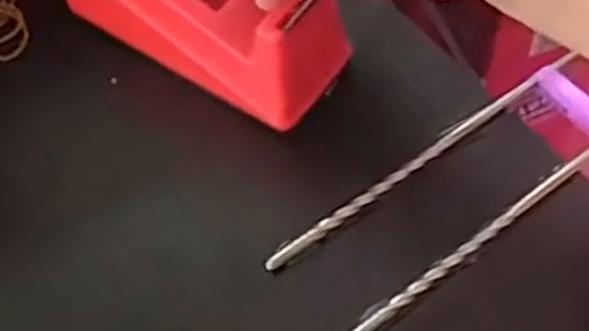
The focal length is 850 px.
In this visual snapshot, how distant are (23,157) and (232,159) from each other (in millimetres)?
186

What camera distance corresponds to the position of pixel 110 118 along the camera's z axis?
599 millimetres

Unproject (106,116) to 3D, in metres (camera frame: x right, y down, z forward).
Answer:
(-0.131, -0.034, 0.598)

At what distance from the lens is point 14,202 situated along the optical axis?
584mm

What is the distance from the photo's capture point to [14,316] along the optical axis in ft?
1.94

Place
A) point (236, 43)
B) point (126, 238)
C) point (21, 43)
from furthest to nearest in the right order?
1. point (126, 238)
2. point (21, 43)
3. point (236, 43)

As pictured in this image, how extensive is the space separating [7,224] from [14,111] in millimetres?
78

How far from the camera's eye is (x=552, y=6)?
0.32 meters

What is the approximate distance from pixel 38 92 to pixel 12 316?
155mm

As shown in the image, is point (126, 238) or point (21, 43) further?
point (126, 238)

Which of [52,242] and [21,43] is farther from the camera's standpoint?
[52,242]

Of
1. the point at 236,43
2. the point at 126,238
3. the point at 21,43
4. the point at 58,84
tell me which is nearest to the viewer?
the point at 236,43

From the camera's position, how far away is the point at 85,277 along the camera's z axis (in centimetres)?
61.9

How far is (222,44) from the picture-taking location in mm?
406

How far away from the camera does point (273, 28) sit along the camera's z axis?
0.38 meters

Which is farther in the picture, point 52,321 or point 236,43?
point 52,321

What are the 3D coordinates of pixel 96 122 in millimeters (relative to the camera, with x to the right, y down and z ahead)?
(-138, -30, 596)

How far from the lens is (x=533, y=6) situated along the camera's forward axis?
12.97 inches

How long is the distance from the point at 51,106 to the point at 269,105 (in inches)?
8.82

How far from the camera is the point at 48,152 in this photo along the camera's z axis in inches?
23.24

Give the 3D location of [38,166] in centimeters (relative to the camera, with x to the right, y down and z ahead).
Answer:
(-17.6, 0.0, 58.9)

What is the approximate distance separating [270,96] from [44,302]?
28.5 centimetres

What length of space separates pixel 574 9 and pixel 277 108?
5.95 inches
